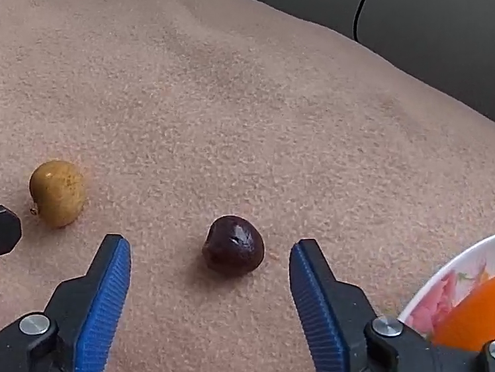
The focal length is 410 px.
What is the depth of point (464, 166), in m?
0.187
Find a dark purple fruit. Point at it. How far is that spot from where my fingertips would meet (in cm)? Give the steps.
Where the fingertips would meet: at (209, 256), depth ~ 12.9 cm
Dark purple fruit: at (234, 250), depth ~ 15.5 cm
Ahead = object depth - fingertip depth = 15.5 - 12.9 = 2.6 cm
Right of the fingertips ~ 1.0 cm
Down from the fingertips ~ 0.5 cm
Distance = sqrt(ahead**2 + right**2 + down**2) = sqrt(2.6**2 + 1.0**2 + 0.5**2) = 2.8 cm
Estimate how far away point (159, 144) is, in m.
0.205
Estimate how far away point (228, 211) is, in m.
0.182
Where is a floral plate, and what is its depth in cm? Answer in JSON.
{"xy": [418, 312], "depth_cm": 11.9}
